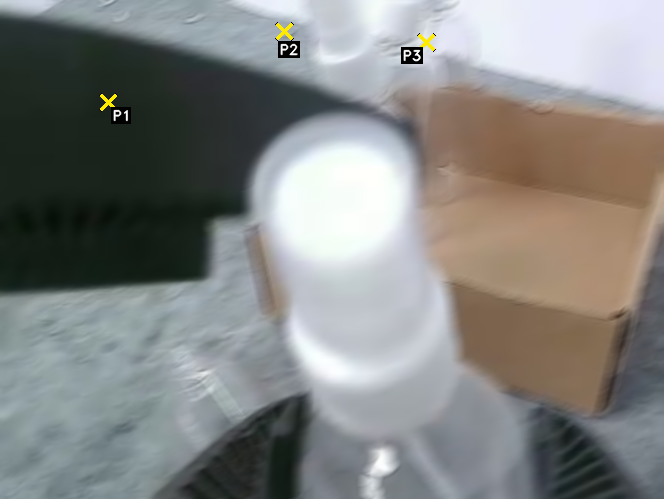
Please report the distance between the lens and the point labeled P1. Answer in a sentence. The point labeled P1 sits about 2.8 inches away.
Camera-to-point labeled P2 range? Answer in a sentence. It's roughly 23.0 inches from the lens.
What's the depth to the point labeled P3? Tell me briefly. 12.3 inches or so.
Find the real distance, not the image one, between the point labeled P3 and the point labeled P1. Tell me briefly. approx 10.4 inches
